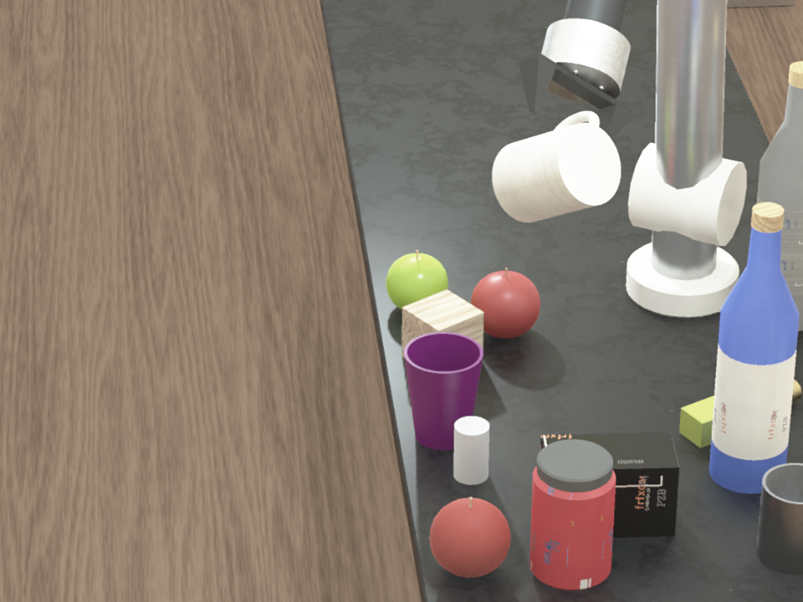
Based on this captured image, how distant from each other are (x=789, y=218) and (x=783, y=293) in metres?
0.30

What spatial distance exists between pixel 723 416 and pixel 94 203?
211.3 cm

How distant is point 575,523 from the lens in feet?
8.69

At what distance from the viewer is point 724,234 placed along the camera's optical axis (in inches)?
122.23

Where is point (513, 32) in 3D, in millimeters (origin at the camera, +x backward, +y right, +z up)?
(-3771, 148, 356)

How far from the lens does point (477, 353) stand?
289.1 centimetres

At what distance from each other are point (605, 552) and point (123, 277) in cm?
196.6

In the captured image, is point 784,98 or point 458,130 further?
point 784,98

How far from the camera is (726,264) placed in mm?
3166

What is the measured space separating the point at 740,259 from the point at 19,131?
2.03 m

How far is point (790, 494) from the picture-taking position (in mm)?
2753

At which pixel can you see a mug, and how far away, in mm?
(557, 170), 2645 mm

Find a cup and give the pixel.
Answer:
(442, 385)

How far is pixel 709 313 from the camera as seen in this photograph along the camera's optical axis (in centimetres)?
313.3

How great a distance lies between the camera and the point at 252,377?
4.27m

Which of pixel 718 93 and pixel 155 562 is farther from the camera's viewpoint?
pixel 155 562

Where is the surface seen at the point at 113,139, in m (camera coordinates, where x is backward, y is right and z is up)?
(-4.939, -0.499, 0.280)

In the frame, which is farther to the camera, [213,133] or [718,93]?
[213,133]

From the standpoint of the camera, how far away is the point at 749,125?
3.54 meters
